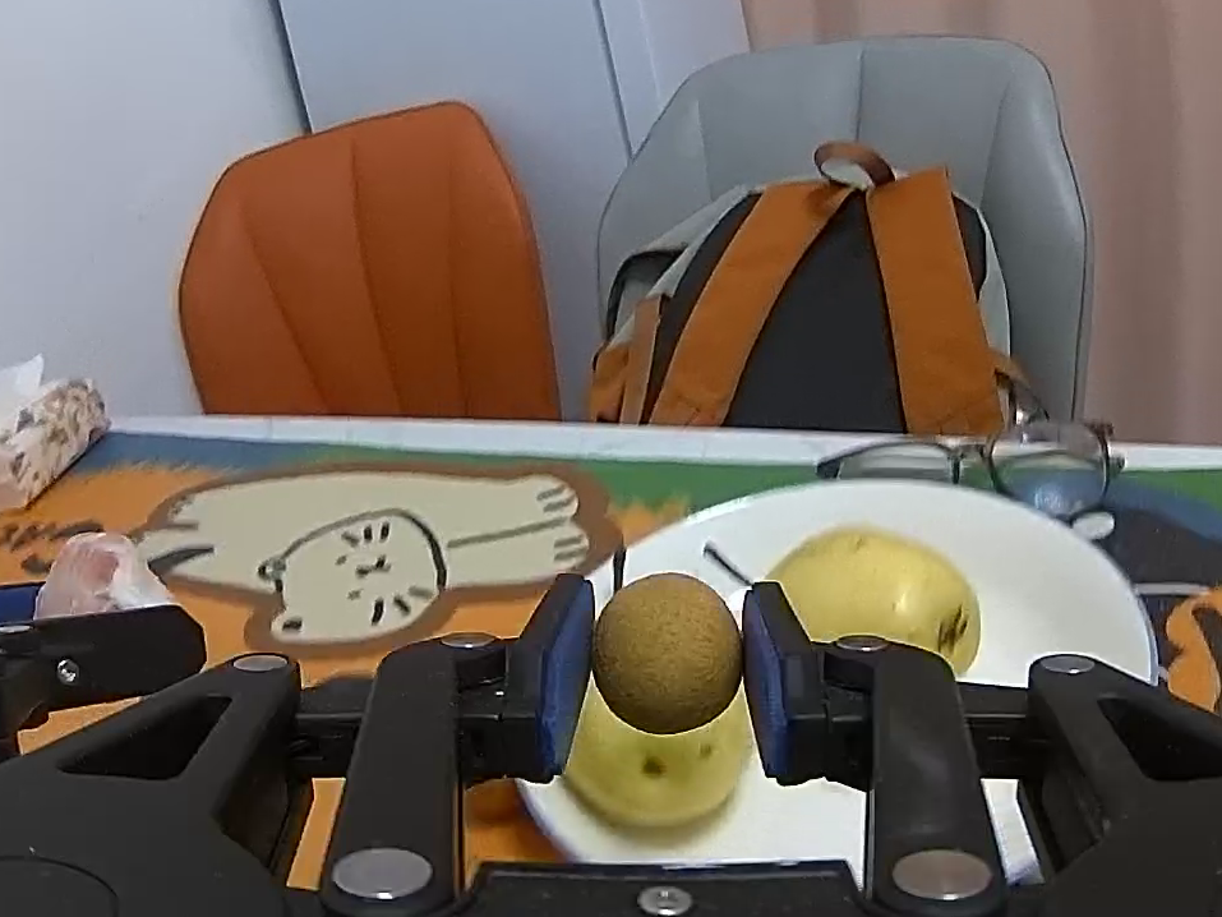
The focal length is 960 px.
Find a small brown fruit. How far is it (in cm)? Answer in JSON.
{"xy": [667, 653], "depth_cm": 12.4}
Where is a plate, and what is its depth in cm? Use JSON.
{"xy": [1073, 563], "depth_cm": 30.4}
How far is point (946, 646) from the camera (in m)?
0.273
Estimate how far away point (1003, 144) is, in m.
0.729
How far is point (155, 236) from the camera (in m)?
1.068
